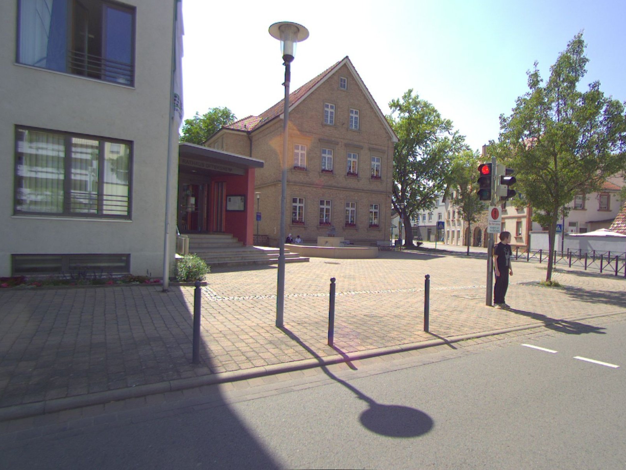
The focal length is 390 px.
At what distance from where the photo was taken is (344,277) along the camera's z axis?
39.1 feet

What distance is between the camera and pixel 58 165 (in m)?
9.77

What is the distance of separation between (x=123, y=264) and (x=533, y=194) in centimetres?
1277

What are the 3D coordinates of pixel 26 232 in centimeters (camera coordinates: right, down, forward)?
(-648, -6, 910)

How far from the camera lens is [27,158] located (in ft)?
31.2

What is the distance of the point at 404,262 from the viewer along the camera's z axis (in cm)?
1845

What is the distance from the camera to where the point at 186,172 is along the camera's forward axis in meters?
18.3

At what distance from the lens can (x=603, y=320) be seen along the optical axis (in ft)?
23.5

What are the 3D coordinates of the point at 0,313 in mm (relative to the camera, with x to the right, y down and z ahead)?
(-4688, 1140, 6036)

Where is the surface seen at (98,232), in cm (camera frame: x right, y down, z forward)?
(-527, -5, 979)

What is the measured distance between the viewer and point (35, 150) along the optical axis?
9572 millimetres

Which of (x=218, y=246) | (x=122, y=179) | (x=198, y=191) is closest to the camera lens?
(x=122, y=179)

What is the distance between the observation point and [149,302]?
731cm

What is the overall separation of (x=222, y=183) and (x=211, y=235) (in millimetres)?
2982

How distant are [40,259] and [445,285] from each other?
10856mm

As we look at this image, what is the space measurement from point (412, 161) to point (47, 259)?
34785mm

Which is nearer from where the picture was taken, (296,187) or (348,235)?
(296,187)

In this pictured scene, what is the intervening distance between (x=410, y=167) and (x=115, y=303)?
1412 inches

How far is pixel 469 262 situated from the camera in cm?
2016

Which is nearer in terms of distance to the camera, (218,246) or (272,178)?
(218,246)

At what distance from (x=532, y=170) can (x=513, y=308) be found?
5.82 metres

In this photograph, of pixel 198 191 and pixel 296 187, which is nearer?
pixel 198 191

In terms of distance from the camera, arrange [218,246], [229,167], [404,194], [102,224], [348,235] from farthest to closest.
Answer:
[404,194], [348,235], [229,167], [218,246], [102,224]
